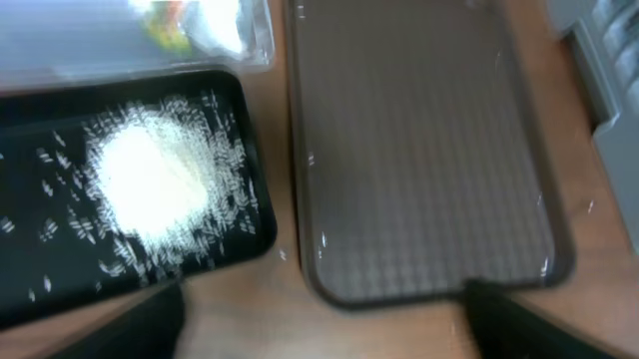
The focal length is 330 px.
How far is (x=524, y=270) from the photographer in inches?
13.56

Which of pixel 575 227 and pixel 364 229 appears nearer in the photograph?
pixel 364 229

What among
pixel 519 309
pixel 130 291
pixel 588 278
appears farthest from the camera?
pixel 588 278

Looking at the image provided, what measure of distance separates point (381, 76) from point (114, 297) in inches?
13.79

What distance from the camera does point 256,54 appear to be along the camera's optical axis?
1.177ft

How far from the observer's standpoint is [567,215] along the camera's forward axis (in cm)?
36.5

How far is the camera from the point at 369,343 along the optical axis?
300 mm

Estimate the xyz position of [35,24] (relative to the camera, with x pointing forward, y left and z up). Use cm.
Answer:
(31.7, 28.3, 15.4)

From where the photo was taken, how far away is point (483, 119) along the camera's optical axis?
1.281 ft

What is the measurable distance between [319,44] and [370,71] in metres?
0.07

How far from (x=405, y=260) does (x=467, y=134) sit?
17.0cm

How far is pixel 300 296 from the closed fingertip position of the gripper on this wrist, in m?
0.22

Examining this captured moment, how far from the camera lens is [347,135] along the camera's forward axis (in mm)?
353

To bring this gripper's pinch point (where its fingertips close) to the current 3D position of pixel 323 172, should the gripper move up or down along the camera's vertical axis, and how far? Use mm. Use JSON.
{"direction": "up", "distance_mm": 42}

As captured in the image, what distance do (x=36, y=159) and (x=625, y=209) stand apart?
2.072 ft

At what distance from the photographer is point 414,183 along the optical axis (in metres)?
0.35

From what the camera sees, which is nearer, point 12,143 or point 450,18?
point 12,143

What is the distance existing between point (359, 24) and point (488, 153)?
21.9 cm

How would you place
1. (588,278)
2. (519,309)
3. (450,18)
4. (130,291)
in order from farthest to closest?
(450,18)
(588,278)
(130,291)
(519,309)

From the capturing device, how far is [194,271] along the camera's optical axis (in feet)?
0.94

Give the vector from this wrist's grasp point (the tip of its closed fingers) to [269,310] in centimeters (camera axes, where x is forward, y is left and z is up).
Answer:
(19.7, 4.7, -8.4)

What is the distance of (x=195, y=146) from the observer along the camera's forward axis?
0.32m

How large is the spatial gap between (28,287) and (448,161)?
1.354ft

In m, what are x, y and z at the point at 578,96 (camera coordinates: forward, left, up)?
(0.432, -0.345, 0.113)

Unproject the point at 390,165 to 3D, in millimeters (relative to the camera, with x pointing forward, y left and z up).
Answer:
(352, -74, 16)

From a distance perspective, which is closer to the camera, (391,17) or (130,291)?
(130,291)

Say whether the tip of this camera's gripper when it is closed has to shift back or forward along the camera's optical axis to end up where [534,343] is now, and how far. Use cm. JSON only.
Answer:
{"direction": "back", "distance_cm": 2.9}
